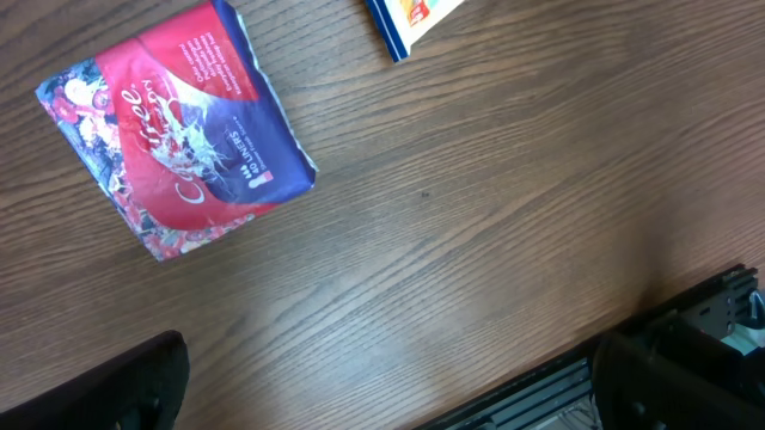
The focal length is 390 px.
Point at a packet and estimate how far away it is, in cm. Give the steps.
Pixel: (165, 111)
Edges: (130, 40), (226, 232)
Size in the image = sqrt((226 - 130)^2 + (232 - 40)^2) = 215 px
Actual size ≈ 12.6 cm
Distance from the camera = focal length * actual size / size in the image = 390 * 12.6 / 215 = 22.9 cm
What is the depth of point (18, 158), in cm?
26.6
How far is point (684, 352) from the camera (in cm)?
39.4
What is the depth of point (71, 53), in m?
0.259
